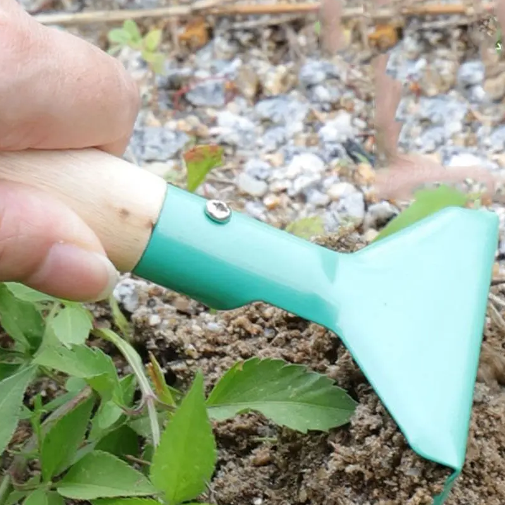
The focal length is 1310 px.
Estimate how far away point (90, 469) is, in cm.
33.3
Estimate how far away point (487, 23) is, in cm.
53.7
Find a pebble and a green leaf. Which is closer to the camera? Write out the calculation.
Pebble: pixel (207, 93), depth ≈ 55.0 cm
Green leaf: pixel (281, 395), depth ≈ 35.1 cm
Depths: 35.1 < 55.0
Closer: green leaf
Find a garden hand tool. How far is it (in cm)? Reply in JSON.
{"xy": [303, 278], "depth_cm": 35.5}
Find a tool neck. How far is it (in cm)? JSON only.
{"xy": [237, 261], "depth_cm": 34.9}
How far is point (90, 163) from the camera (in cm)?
34.3
